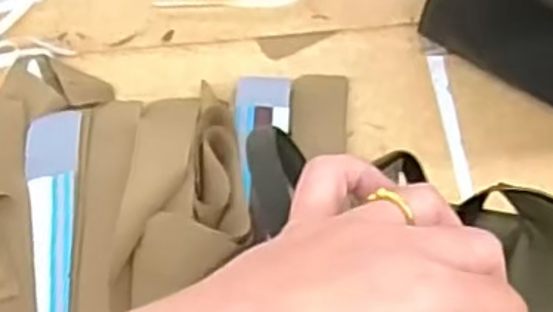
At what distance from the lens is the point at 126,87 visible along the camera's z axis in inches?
25.77

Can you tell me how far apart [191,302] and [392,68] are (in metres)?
0.448

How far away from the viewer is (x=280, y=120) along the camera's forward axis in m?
0.619

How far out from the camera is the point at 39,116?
618 mm

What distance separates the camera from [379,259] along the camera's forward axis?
0.819 feet

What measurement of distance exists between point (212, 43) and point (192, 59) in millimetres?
22

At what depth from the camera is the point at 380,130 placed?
2.122 ft

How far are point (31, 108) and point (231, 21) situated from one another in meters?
0.176

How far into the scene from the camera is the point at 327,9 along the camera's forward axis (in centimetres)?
68.8

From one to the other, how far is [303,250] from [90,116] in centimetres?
37.9

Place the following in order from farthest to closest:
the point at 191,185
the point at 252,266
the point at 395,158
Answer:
the point at 191,185
the point at 395,158
the point at 252,266

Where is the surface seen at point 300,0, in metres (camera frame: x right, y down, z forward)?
(0.020, -0.129, 0.690)

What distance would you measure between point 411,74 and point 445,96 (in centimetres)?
3.2

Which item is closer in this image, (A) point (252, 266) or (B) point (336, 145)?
(A) point (252, 266)

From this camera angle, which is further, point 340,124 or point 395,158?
point 340,124

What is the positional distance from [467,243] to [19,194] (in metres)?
0.388

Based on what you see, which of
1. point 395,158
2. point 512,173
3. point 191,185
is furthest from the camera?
point 512,173

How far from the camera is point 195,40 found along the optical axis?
0.674m

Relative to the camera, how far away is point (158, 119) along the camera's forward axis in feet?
1.987

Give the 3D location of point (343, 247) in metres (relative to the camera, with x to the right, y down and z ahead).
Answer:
(0.021, 0.029, 0.259)

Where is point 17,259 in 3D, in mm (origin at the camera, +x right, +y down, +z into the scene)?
(-174, 69, 550)

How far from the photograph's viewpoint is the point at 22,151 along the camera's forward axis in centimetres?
59.9

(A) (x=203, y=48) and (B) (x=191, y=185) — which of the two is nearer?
(B) (x=191, y=185)
